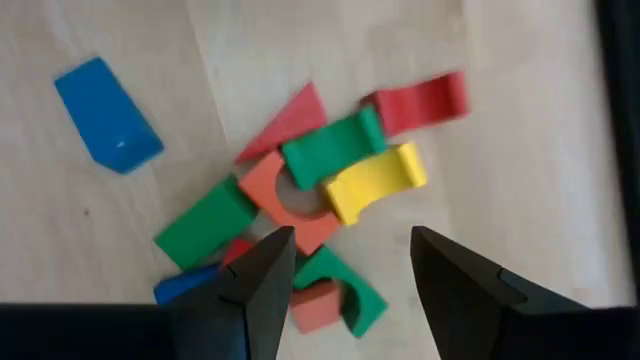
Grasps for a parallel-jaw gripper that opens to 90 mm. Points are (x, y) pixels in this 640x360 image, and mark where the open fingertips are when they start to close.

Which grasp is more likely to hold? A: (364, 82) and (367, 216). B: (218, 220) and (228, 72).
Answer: A

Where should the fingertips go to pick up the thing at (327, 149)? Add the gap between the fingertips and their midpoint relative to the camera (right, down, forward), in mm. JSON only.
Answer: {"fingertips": [[353, 87], [362, 223]], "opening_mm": 90, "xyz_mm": [24, -17, 213]}

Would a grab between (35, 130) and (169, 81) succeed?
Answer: Yes

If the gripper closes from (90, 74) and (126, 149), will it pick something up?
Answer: No

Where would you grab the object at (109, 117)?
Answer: [[69, 138], [150, 91]]

